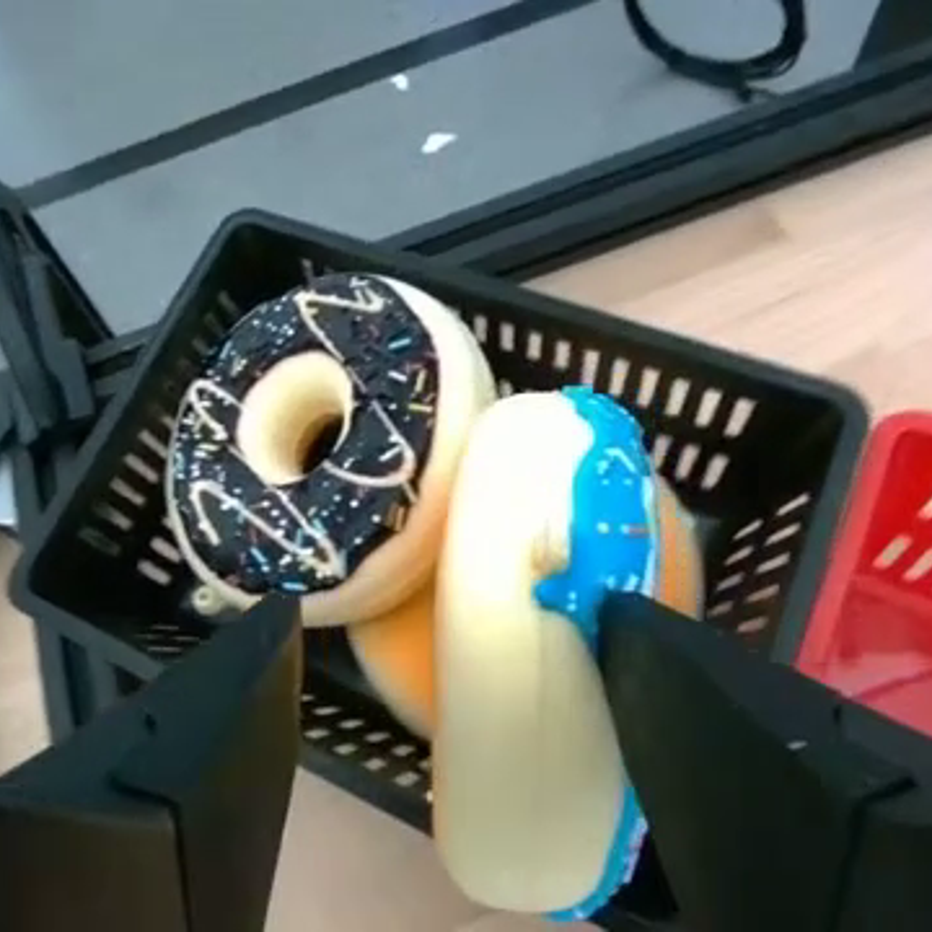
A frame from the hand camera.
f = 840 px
To get the dark sprinkled donut out of the picture by the longest sideways route, do I slide it left or right?
(1) left
(2) right
2

Which side of centre would the dark sprinkled donut appear on in a copy of this photo wrongly mirrored left-to-right once, right or left?
(1) left
(2) right
2

